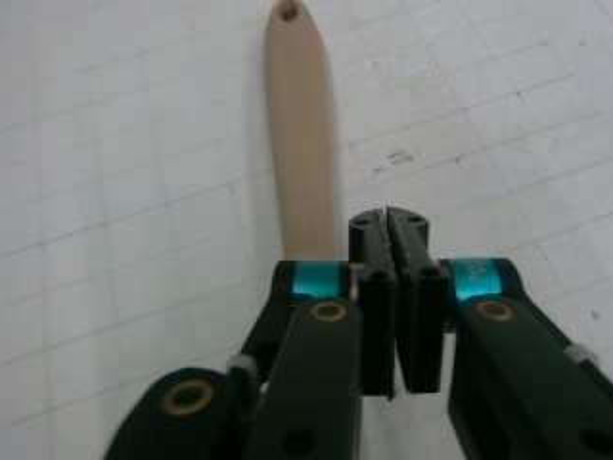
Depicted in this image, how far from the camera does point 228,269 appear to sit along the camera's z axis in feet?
0.479

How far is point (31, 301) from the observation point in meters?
0.152

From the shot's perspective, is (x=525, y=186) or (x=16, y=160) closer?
(x=525, y=186)

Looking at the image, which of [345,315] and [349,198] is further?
[349,198]

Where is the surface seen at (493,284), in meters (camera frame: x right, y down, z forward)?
(0.036, 0.011, 0.078)

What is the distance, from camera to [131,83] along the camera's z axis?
18.4 centimetres

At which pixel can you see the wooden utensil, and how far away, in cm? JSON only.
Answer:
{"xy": [305, 135], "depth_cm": 16.1}

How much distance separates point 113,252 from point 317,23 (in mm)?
127

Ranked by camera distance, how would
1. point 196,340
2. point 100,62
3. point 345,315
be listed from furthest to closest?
point 100,62
point 196,340
point 345,315

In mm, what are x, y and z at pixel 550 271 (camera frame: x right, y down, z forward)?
(79, 13, 128)

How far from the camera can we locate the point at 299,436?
0.048 m

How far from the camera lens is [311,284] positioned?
0.083 m

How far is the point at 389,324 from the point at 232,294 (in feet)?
0.255

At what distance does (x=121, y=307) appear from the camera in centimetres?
14.6

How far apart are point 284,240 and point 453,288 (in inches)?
3.03

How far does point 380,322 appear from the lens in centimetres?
7.6

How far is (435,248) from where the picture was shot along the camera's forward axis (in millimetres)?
136

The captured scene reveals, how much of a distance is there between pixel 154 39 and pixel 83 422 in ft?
0.514
